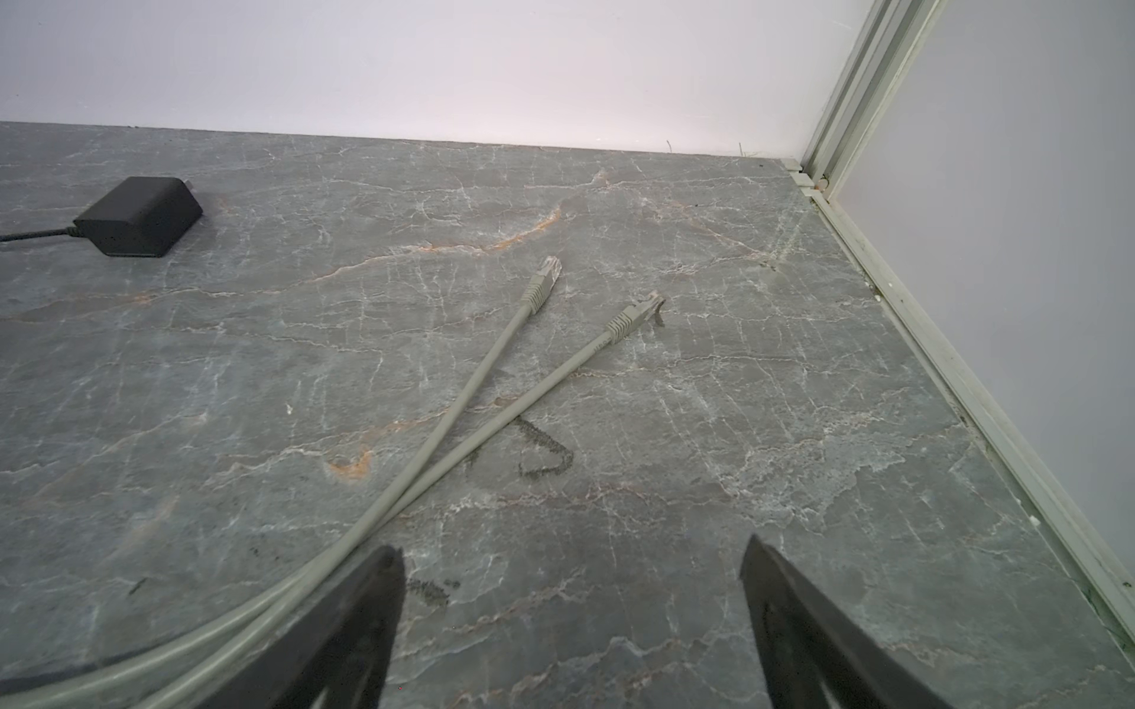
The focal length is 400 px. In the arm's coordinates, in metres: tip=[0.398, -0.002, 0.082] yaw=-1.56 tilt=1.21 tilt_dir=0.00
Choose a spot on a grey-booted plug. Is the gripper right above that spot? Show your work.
Grey-booted plug: at (545, 276)
Where the gripper would land: (564, 625)
Gap right in the image ~ -0.012 m
Gap up in the image ~ 0.166 m
Image right, in the arm's axes = (cos(yaw), sin(yaw)) = (cos(-1.56), sin(-1.56)) = (0.011, -1.000)
Image up, in the arm's axes = (-sin(yaw), cos(yaw)) = (1.000, 0.011)
Move = gap right * image right + gap up * image up = -0.012 * (0.011, -1.000) + 0.166 * (1.000, 0.011) = (0.166, 0.014) m
New position = tip + move = (0.398, -0.002) + (0.166, 0.014) = (0.564, 0.012) m
Distance to move = sqrt(0.166**2 + 0.014**2) = 0.167 m
Lined up (within 0.02 m)? 0.167 >= 0.02, so no
